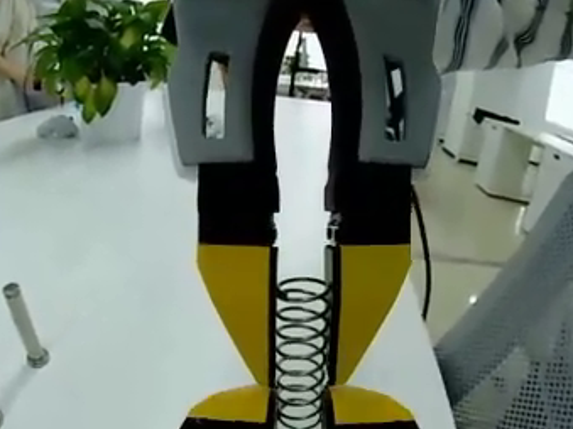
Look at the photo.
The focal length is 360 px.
(1) farther from camera: the spot at column 467, row 392 or the spot at column 323, row 124?
a) the spot at column 467, row 392
b) the spot at column 323, row 124
Solution: b)
(2) Camera distance of the spot at column 365, row 100?
a) 4.8 cm
b) 2.5 cm
c) 9.5 cm
Solution: c)
(3) How far from the spot at column 365, row 100 is the spot at column 203, row 54?
a) 2.6 cm
b) 1.4 cm
c) 0.7 cm
d) 4.8 cm
Solution: d)
(4) Depth estimate for the spot at column 318, row 166, please.
a) 193.5 cm
b) 92.4 cm
c) 63.9 cm
d) 133.7 cm
Solution: c)
